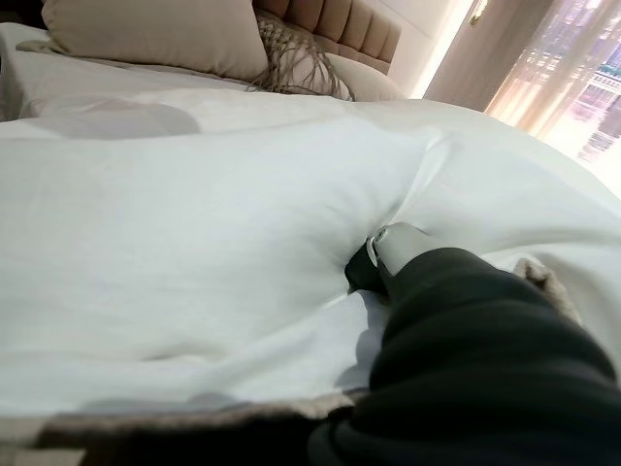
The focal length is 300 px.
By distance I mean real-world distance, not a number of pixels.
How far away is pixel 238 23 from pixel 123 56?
37.6cm

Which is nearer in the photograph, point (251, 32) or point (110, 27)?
point (110, 27)

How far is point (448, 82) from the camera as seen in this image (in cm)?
222.5

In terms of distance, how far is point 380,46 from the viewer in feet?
5.37

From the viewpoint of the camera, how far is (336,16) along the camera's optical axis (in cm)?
135.6

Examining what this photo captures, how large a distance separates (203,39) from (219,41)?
5.1cm

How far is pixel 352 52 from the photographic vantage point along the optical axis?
1530 mm

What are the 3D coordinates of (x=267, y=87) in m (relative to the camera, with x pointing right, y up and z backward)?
(-0.129, 0.468, -0.940)

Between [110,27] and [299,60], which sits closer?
[110,27]

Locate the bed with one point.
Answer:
(194, 96)

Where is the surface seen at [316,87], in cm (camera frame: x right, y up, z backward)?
(2.8, 51.3, -103.1)

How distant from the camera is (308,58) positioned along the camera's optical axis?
1003 millimetres

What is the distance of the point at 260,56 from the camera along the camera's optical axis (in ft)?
3.02

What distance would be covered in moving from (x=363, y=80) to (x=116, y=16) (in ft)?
2.99

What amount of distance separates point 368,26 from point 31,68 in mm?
1487

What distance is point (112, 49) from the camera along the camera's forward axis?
640mm

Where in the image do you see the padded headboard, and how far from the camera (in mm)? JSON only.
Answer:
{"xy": [341, 25], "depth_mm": 1397}

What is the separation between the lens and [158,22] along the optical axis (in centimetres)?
70.5
